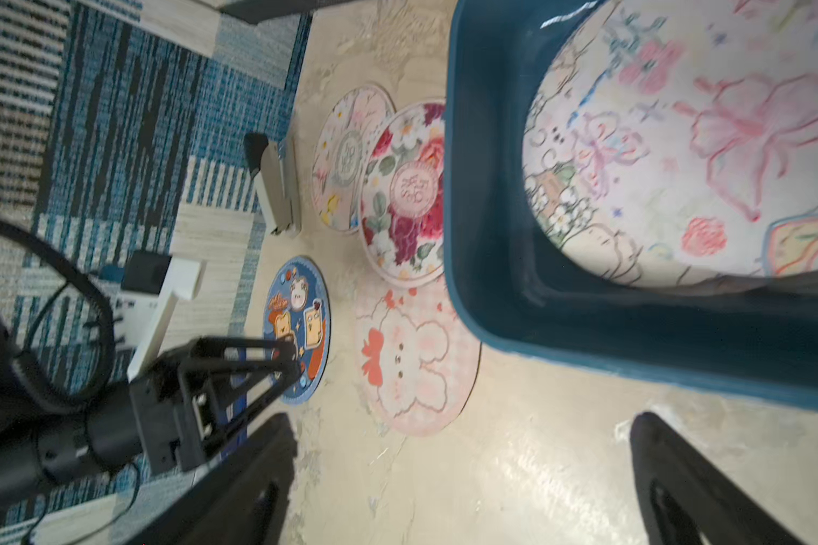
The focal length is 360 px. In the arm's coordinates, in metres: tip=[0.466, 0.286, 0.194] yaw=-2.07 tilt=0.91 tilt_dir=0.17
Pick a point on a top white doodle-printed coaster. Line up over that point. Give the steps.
Top white doodle-printed coaster: pixel (757, 118)
Spot straight below the gripper: (636, 368)
Error right in the image ~ 0.075 m
Error up in the image ~ 0.117 m
Image right, in the arm's axes = (cos(yaw), sin(yaw)) = (cos(-2.07), sin(-2.07)) = (-0.479, -0.878)
Image up, in the arm's axes = (-sin(yaw), cos(yaw)) = (0.878, -0.479)
Move = error right * image right + error up * image up = 0.075 * (-0.479, -0.878) + 0.117 * (0.878, -0.479) = (0.067, -0.122) m
Target = tip + move = (0.466, 0.286) + (0.067, -0.122) = (0.533, 0.164) m
Length of the move = sqrt(0.067**2 + (-0.122)**2) = 0.139 m
Lined up to begin with (within 0.02 m)? 0.139 >= 0.02, so no
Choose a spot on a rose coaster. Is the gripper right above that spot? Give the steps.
Rose coaster: pixel (402, 180)
Spot straight below the gripper: (636, 368)
Error right in the image ~ -0.219 m
Error up in the image ~ 0.161 m
Image right, in the arm's axes = (cos(yaw), sin(yaw)) = (cos(-2.07), sin(-2.07)) = (-0.479, -0.878)
Image up, in the arm's axes = (-sin(yaw), cos(yaw)) = (0.878, -0.479)
Move = error right * image right + error up * image up = -0.219 * (-0.479, -0.878) + 0.161 * (0.878, -0.479) = (0.246, 0.115) m
Target = tip + move = (0.466, 0.286) + (0.246, 0.115) = (0.712, 0.401) m
Length of the move = sqrt(0.246**2 + 0.115**2) = 0.272 m
Lined up (within 0.02 m)? 0.272 >= 0.02, so no
